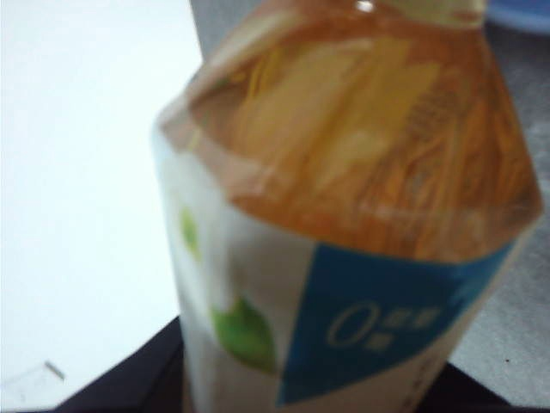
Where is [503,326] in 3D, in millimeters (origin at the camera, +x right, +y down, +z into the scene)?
(159, 86, 281)

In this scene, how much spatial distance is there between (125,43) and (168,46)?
0.180 feet

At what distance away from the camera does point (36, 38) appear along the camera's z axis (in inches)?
17.66

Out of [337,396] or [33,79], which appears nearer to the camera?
[337,396]

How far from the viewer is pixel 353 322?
4.08 inches

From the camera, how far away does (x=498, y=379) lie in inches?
12.30

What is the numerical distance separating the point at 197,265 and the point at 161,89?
33.4cm

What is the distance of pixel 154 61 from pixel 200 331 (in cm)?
51.0

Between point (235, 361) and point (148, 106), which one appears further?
point (148, 106)

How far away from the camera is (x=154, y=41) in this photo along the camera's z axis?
0.51 metres

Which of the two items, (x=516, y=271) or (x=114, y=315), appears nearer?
(x=516, y=271)

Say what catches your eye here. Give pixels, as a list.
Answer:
- blurred tea bottle (344, 216)

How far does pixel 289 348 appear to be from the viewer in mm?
120

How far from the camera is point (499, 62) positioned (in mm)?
205

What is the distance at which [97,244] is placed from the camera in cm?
66.6

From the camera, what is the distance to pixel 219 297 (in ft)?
0.89

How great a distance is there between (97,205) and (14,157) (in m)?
0.14

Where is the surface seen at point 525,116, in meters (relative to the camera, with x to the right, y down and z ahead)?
(0.128, -0.047, 0.206)
